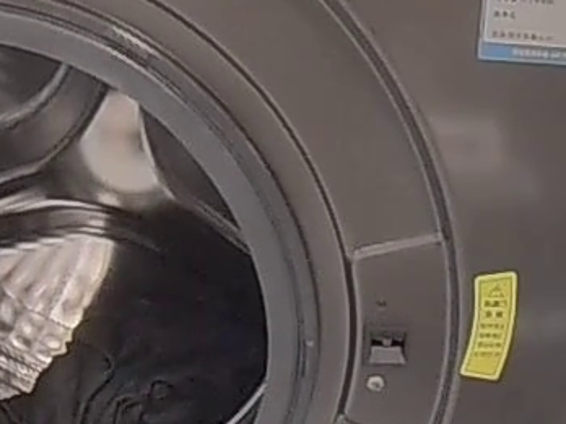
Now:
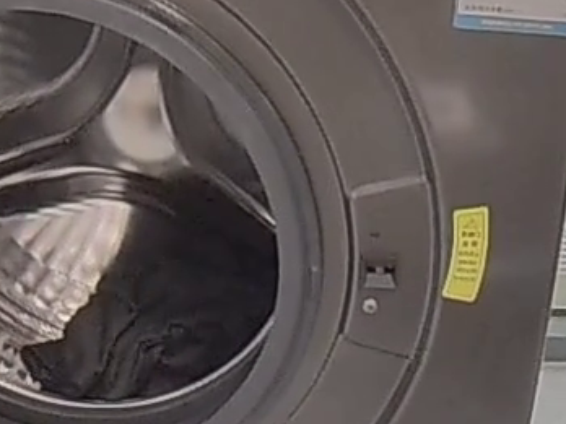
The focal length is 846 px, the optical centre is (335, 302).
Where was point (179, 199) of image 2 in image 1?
[164, 234]
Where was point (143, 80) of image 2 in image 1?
[122, 104]
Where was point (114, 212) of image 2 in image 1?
[95, 247]
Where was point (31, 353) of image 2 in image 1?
[1, 408]
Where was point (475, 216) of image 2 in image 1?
[501, 283]
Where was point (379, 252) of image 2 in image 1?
[386, 323]
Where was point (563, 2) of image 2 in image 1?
out of view
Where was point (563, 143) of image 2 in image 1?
out of view
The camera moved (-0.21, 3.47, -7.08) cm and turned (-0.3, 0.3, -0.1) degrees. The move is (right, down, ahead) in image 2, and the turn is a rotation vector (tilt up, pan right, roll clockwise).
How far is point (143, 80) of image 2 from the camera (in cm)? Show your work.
In image 1: (122, 104)
Lens distortion: too large to triangulate
Depth by eye ~ 67.5 cm
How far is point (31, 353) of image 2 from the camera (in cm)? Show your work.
In image 1: (1, 408)
Lens distortion: too large to triangulate
Depth by eye ~ 68.4 cm
